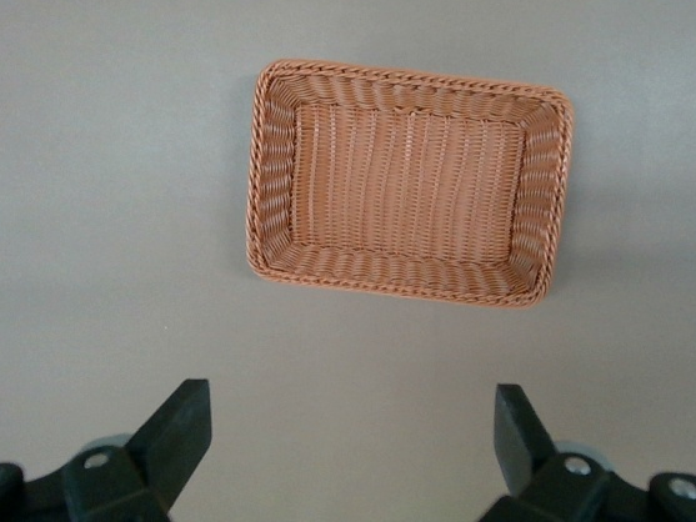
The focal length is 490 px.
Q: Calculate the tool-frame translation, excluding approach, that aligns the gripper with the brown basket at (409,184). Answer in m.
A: The gripper should go 0.040m to the right and 0.077m up.
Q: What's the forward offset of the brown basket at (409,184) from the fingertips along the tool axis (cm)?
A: The brown basket at (409,184): 43.0cm.
